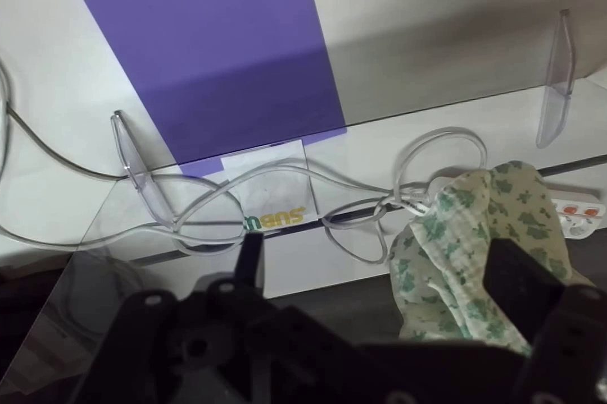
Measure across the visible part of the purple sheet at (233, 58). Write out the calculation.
Actual span ≈ 26.1 cm
Opposite edges: (131, 82), (323, 39)
Apparent span = sqrt((323 - 131)^2 + (82 - 39)^2) = 197 px
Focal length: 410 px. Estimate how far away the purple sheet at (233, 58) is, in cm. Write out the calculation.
Depth = focal length * actual span / apparent span = 410 * 26.1 / 197 = 54.3 cm
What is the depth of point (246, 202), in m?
0.673
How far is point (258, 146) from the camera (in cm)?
62.1
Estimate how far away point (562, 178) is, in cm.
70.0
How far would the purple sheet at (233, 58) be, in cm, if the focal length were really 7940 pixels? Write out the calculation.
Depth = focal length * actual span / apparent span = 7940 * 26.1 / 197 = 1051.9 cm
